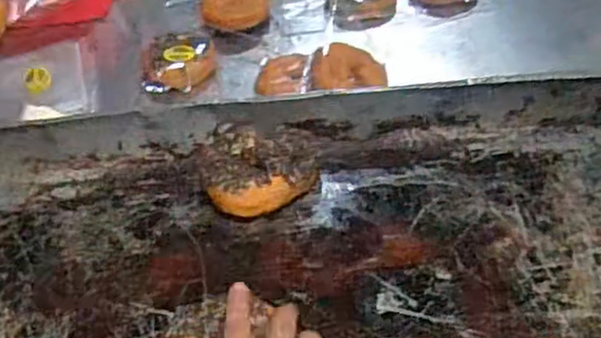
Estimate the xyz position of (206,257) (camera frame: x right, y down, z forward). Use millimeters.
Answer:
(-77, 73, 577)

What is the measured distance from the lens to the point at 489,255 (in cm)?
57.8

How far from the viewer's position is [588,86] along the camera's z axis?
643mm

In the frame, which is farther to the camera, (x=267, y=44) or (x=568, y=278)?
(x=267, y=44)

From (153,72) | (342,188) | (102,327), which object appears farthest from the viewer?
(153,72)

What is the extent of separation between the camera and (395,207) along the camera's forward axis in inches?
23.88

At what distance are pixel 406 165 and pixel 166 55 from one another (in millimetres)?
407

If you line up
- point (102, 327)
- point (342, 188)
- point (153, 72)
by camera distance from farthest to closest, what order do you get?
point (153, 72) > point (342, 188) > point (102, 327)

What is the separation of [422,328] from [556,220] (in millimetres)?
174

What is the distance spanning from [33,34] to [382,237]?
0.669m

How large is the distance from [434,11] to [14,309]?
692 mm

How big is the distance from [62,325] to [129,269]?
0.219 ft

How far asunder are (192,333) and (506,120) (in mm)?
362

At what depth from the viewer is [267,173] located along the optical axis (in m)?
0.595

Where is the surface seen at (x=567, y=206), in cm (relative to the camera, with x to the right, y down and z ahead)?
(24.0, 3.3, 62.0)

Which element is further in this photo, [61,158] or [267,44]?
[267,44]

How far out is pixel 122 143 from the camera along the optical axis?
0.650 metres

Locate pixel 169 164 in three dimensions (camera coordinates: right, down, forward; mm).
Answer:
(-123, -4, 657)

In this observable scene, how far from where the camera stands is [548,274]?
57.3 cm

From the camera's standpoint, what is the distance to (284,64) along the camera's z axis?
0.887 m

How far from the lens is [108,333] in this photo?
547mm

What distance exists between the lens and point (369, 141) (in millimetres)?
657

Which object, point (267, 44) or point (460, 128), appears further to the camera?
point (267, 44)
